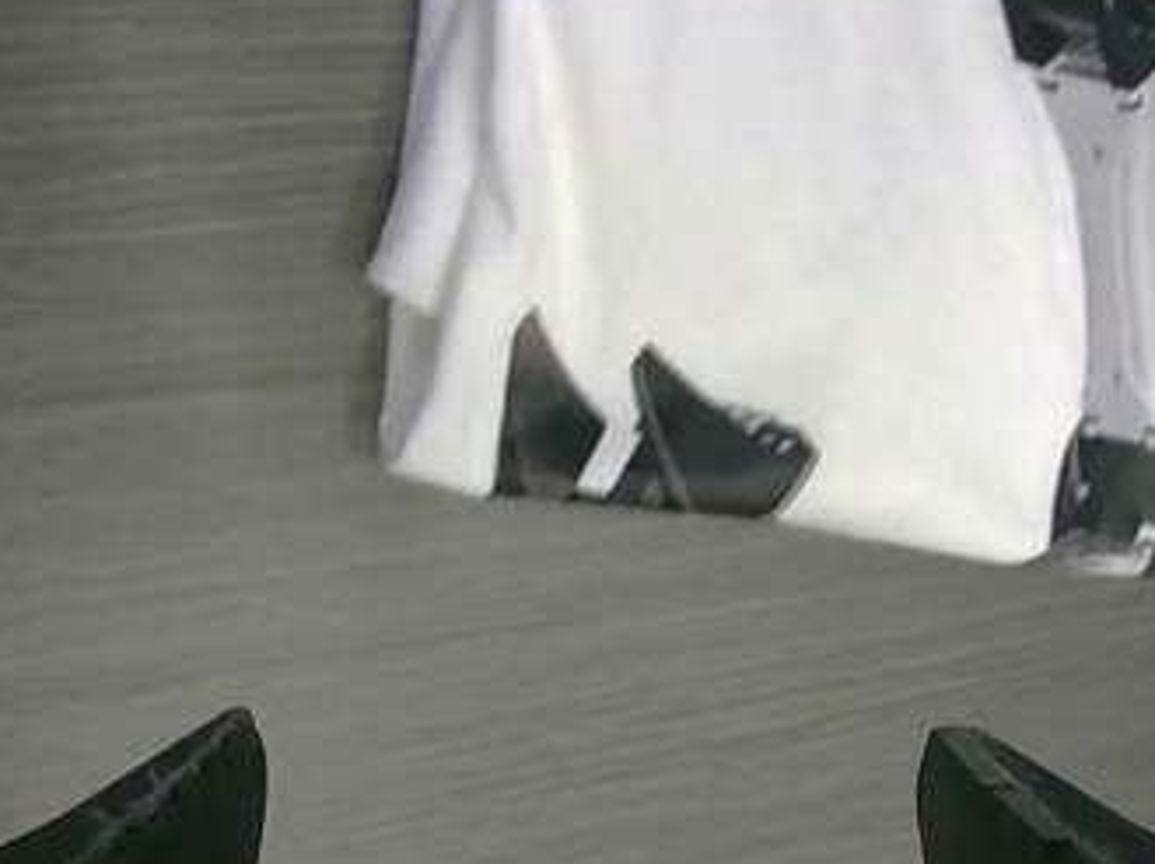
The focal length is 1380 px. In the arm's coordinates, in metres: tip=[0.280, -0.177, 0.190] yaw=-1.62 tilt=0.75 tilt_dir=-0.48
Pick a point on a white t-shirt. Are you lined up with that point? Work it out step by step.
White t-shirt: pixel (806, 85)
Spot straight below the gripper: (327, 505)
Offset right in the picture ≈ 0.106 m
Offset up in the picture ≈ 0.093 m
Picture right, in the arm's axes = (cos(yaw), sin(yaw)) = (cos(-1.62), sin(-1.62)) = (-0.049, -0.999)
Picture up, in the arm's axes = (-sin(yaw), cos(yaw)) = (0.999, -0.049)
Move = offset right × picture right + offset up × picture up = 0.106 × (-0.049, -0.999) + 0.093 × (0.999, -0.049) = (0.088, -0.110) m
New position = tip + move = (0.280, -0.177) + (0.088, -0.110) = (0.368, -0.287) m
Distance to move = √(0.088² + (-0.110)²) = 0.141 m
Lined up (within 0.02 m)? 0.141 ≥ 0.02, so no
